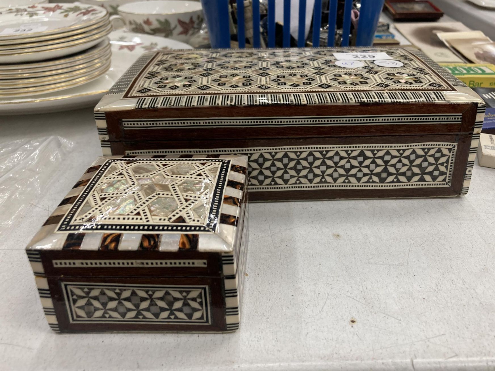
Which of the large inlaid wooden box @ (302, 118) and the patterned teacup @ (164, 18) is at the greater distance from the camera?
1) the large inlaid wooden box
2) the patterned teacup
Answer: 2)
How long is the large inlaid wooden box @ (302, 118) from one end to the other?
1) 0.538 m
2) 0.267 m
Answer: 2)
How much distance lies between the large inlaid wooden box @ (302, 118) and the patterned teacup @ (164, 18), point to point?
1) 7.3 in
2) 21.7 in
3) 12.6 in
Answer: 3)
